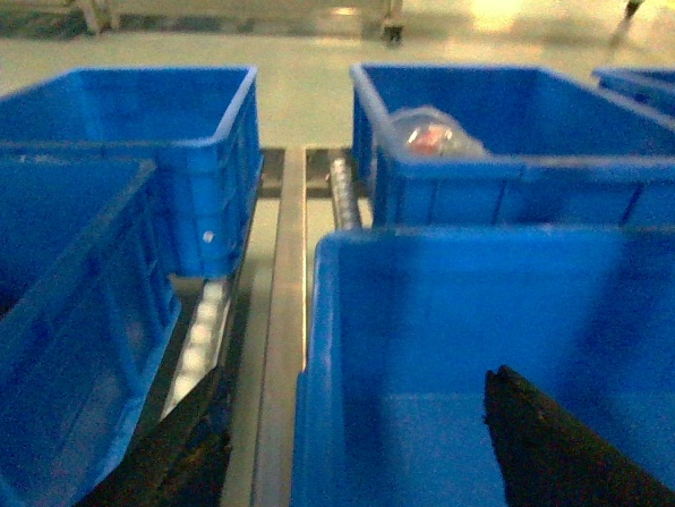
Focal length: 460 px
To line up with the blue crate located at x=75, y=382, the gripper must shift left.
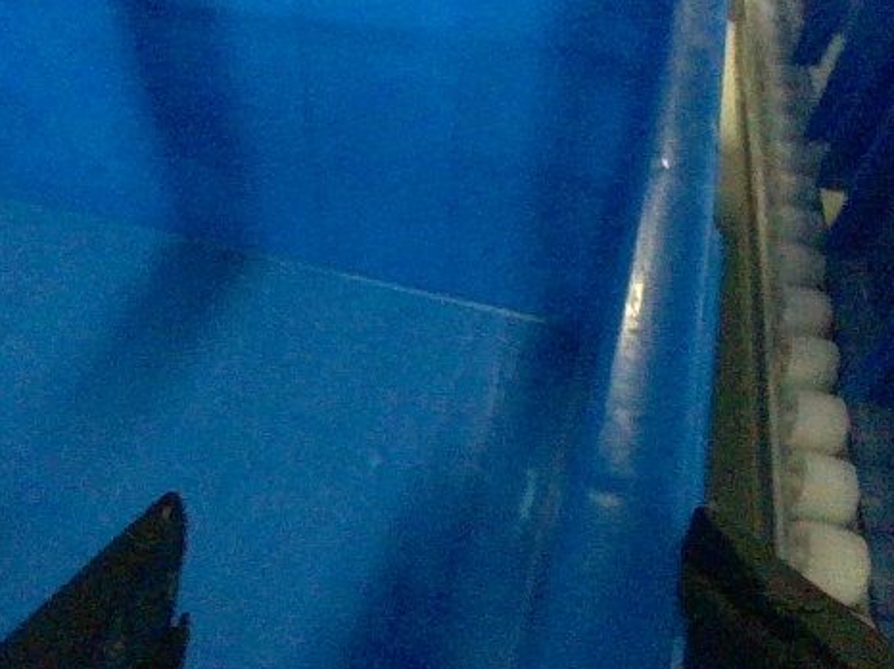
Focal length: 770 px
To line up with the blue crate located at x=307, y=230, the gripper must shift left.
